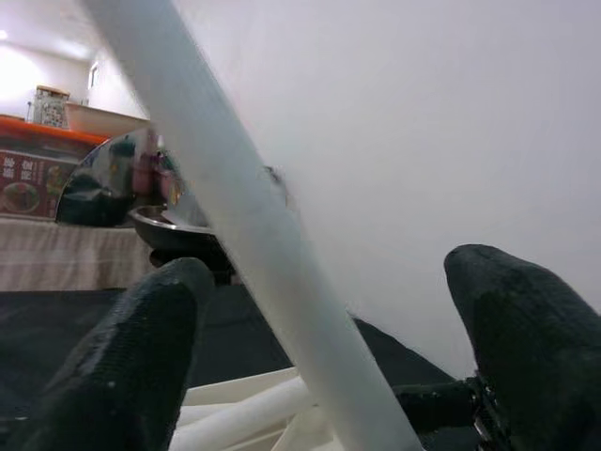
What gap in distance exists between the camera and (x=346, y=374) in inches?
4.18

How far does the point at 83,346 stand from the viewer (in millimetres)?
65

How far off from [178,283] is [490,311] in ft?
0.21

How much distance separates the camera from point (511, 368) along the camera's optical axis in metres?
0.07

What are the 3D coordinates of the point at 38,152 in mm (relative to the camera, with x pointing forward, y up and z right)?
(1106, 217, -782)

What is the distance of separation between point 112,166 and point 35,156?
0.20 metres

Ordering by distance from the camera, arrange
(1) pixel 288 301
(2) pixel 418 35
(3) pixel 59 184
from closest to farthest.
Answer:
(1) pixel 288 301 → (2) pixel 418 35 → (3) pixel 59 184

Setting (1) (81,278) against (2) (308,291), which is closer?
(2) (308,291)

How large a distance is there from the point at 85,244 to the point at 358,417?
1316 millimetres

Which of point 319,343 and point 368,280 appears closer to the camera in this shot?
point 319,343

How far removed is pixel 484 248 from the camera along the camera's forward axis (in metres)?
0.10

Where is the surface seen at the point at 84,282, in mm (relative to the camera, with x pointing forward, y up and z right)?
(1242, -180, -725)

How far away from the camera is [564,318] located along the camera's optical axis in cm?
6.4

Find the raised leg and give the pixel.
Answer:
(234, 245)

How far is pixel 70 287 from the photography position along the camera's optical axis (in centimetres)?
122.7

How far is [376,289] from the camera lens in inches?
33.66

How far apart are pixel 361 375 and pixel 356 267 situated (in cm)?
80.3

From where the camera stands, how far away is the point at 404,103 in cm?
83.5
